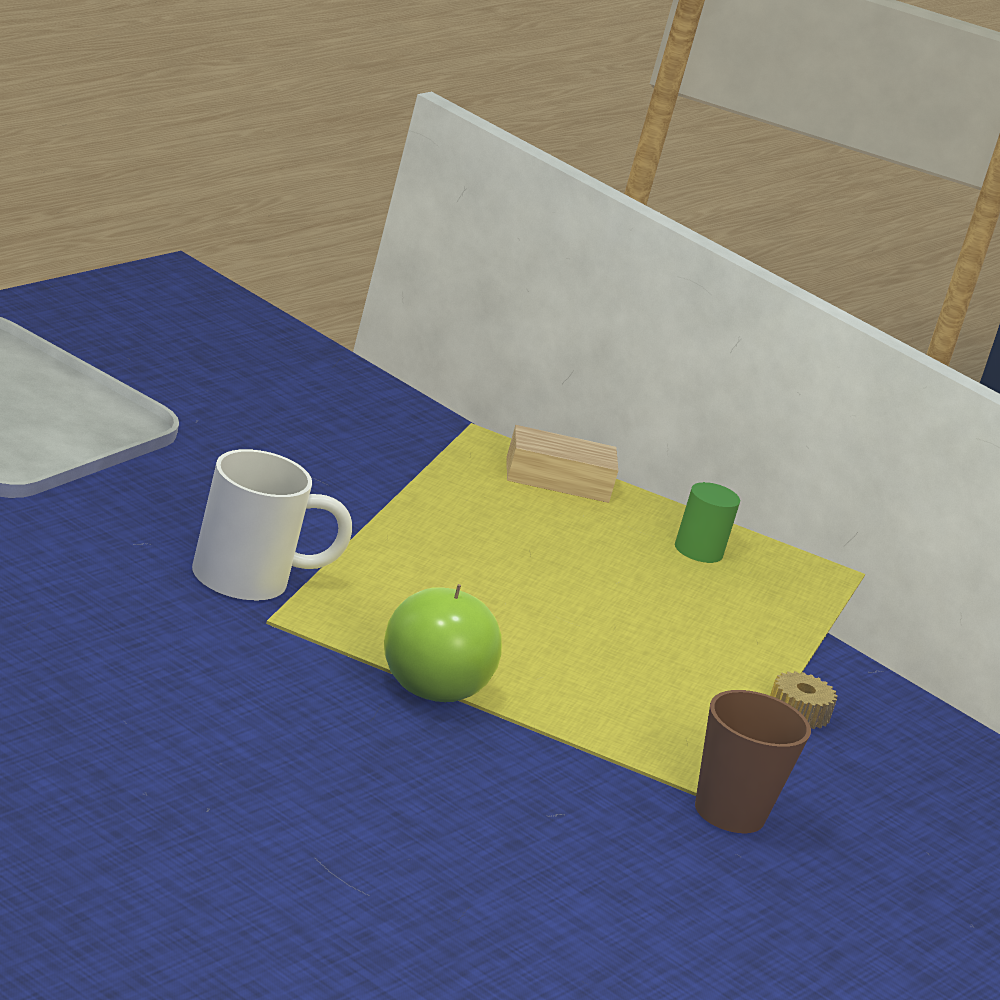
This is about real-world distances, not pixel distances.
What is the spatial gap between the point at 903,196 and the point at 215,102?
1.196 metres

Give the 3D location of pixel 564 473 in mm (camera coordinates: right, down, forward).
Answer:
(51, -21, 2724)

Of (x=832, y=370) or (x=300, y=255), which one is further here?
(x=300, y=255)

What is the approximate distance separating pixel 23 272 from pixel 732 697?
251.4 centimetres

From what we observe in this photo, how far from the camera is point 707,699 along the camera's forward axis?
2489mm

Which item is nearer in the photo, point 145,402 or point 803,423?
point 145,402

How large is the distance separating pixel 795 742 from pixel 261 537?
0.407 meters

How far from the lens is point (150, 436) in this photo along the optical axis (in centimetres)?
264.2

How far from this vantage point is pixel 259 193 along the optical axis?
5142 mm

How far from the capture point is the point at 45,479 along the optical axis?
2.522m

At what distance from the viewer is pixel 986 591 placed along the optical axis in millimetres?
2890

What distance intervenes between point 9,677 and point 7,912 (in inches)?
10.64

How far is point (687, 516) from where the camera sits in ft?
8.790

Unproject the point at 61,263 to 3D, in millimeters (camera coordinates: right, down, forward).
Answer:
(-598, -323, 4743)

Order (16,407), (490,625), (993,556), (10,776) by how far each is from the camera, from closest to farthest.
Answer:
1. (10,776)
2. (490,625)
3. (16,407)
4. (993,556)

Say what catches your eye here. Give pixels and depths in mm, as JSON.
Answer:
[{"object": "cup", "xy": [747, 758], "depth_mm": 2297}, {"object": "gear", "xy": [806, 696], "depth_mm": 2487}]

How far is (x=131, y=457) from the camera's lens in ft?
8.550

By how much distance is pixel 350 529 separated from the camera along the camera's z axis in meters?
2.468
